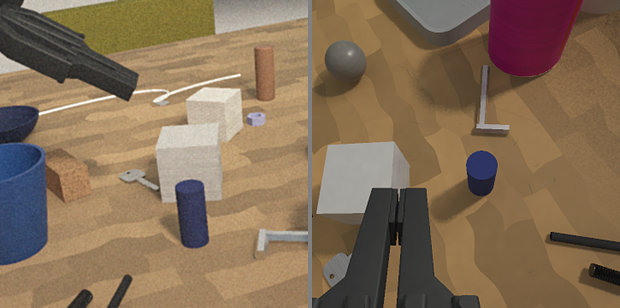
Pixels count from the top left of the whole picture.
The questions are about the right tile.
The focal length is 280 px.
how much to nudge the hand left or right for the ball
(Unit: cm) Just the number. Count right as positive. -6.5
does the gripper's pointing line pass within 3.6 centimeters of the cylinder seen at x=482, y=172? No
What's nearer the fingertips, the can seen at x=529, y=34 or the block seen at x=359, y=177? block
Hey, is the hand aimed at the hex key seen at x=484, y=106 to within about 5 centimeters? No
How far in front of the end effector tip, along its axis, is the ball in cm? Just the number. 18.7
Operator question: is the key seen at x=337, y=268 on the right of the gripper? No
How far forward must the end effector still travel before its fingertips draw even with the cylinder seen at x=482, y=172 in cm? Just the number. 6.2
